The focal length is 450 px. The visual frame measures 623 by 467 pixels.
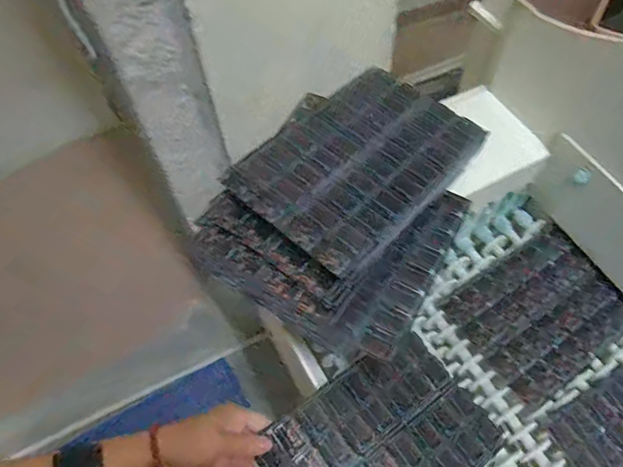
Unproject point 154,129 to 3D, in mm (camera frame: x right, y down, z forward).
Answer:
(-244, -162, 772)

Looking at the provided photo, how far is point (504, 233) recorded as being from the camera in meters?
0.656

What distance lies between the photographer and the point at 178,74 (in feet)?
2.386

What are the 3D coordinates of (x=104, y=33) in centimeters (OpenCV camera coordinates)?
(-25.8, -25.1, 63.7)

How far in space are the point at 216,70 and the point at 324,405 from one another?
538 millimetres

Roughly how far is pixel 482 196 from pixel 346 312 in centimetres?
25.9

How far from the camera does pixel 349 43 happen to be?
2.633 ft

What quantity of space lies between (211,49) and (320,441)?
22.70 inches

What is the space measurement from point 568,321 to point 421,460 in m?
0.270

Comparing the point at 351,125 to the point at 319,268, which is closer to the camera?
the point at 319,268

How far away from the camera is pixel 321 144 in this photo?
0.508 metres

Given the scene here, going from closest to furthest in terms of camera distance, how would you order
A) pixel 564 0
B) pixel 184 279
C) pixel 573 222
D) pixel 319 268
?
pixel 319 268
pixel 573 222
pixel 564 0
pixel 184 279

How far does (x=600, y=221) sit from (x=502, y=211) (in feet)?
0.432

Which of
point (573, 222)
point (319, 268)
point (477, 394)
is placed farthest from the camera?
point (573, 222)

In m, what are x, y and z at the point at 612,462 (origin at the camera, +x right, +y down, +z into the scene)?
(0.338, 0.256, 0.454)

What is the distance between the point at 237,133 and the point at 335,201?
42.0cm

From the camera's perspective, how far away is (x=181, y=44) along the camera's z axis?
27.46 inches

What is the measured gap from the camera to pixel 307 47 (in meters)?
0.792

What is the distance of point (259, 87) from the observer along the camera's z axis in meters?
0.804

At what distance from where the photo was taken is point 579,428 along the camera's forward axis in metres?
0.478

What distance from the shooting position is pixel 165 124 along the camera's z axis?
773 millimetres

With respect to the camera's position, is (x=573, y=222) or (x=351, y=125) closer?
(x=351, y=125)

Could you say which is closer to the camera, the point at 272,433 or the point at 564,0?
the point at 272,433
